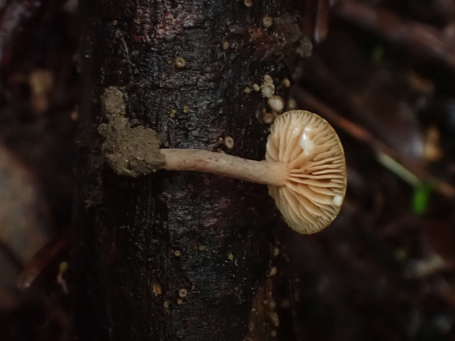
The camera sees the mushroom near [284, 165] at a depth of 9 cm.
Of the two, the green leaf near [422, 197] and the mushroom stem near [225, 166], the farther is the green leaf.
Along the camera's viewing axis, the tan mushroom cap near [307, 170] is 9 cm out.
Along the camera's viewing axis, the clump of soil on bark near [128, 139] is 9 cm out.
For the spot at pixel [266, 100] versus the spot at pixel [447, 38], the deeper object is the spot at pixel [447, 38].
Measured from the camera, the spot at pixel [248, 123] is 9 cm away.
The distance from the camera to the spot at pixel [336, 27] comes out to 16 cm.
